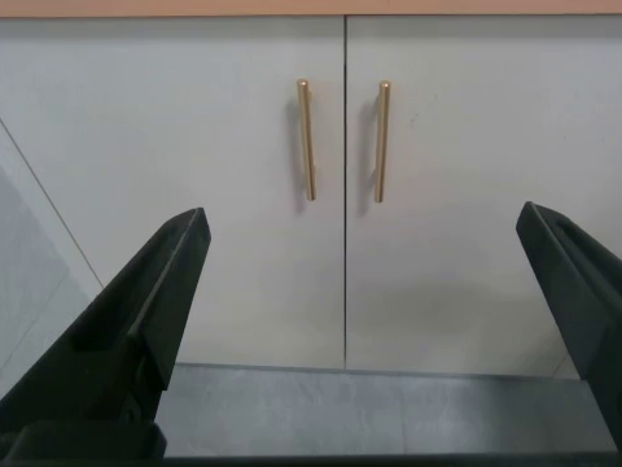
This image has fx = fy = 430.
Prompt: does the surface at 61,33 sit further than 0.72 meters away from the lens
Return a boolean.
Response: False

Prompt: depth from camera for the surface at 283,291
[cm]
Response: 66.6 centimeters.

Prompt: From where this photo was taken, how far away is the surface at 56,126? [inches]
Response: 19.3 inches.

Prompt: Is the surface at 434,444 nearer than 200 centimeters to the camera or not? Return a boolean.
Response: True

